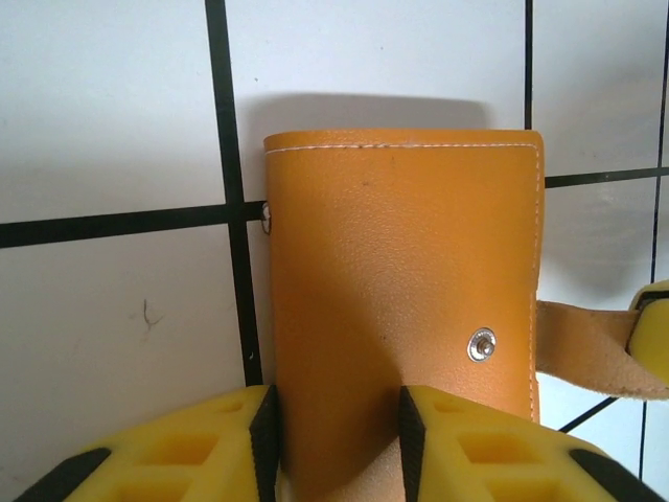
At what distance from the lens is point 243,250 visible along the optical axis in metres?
0.09

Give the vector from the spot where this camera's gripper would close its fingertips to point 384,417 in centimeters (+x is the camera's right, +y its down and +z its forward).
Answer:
(1.0, 0.2, -0.3)

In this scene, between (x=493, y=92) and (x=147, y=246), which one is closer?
(x=147, y=246)

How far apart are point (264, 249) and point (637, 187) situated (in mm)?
173

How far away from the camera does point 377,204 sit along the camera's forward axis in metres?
0.08

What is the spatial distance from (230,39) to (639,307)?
0.11m

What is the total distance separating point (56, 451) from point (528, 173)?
0.12 meters

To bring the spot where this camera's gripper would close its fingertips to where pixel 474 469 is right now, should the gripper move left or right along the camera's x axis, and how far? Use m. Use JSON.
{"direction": "right", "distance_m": 0.019}

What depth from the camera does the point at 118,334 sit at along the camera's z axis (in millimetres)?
76

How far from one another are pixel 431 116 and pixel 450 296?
49 millimetres

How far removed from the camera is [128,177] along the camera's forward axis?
74 mm

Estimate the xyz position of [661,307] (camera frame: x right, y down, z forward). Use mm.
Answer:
(72, 12, 90)

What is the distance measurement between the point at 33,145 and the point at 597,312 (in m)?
0.13

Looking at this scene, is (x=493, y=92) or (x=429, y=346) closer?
(x=429, y=346)

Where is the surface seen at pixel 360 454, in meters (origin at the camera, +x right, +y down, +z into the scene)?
(0.006, 0.043, 0.089)

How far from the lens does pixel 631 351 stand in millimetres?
95

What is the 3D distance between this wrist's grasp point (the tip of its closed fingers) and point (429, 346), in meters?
0.02

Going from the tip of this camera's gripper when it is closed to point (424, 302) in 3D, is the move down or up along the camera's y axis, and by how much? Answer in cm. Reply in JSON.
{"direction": "up", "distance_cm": 2.3}

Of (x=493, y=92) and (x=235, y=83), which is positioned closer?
(x=235, y=83)

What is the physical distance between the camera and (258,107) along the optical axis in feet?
0.28

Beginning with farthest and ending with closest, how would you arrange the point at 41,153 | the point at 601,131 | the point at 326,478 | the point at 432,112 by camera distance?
the point at 601,131, the point at 432,112, the point at 326,478, the point at 41,153

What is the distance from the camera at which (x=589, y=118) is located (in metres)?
0.15

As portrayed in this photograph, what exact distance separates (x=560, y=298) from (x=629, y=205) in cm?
6.0

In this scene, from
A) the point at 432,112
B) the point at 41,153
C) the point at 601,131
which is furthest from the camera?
the point at 601,131

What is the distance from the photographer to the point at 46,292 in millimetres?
69

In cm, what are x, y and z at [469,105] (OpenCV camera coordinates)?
(3.9, -4.2, 11.8)

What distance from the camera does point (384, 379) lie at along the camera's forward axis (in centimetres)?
8.9
